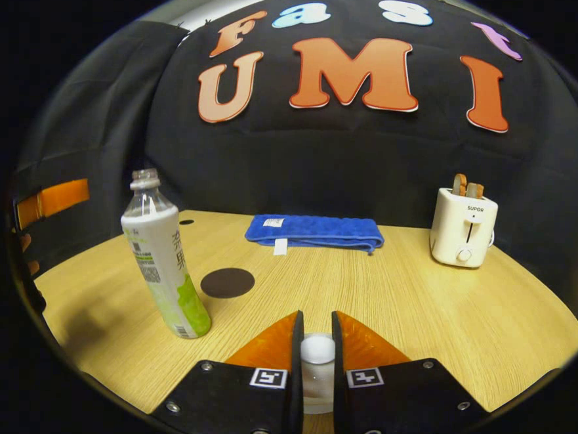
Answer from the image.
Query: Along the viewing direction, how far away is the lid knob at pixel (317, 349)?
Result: It's 100 millimetres away.
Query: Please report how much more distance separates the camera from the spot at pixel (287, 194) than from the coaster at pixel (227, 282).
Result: My estimate is 344 millimetres.
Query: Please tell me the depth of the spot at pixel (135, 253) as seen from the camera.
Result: It's roughly 157 millimetres from the lens.
